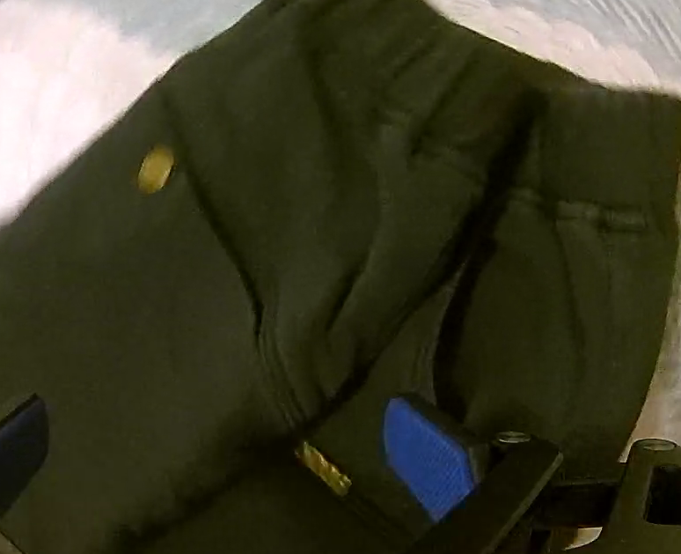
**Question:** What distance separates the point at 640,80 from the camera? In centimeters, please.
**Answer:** About 29.3cm from the camera.

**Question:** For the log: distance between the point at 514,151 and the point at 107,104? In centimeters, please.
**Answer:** Straight line: 22.0cm.

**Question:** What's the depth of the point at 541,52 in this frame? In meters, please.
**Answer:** 0.311m or so.

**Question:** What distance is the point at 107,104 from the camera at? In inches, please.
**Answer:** Around 13.3in.

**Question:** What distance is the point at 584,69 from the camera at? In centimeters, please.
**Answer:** It's 30.2cm away.

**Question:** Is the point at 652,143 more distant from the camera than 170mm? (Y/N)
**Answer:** Y

